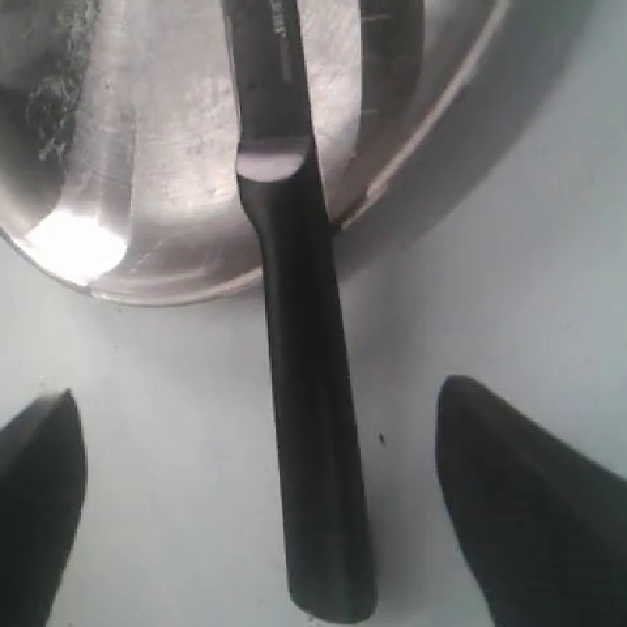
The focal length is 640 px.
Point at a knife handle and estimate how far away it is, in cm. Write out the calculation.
Pixel: (327, 562)
Edge pixels: (273, 387), (349, 377)
Span in the image = √((349 − 273)² + (387 − 377)²) = 77 px
Actual span ≈ 1.6 cm
Depth = focal length × actual span / span in the image = 640 × 1.6 / 77 = 13.3 cm
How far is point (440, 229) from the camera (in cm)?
14.9
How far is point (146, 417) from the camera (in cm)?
21.1
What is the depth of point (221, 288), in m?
0.18
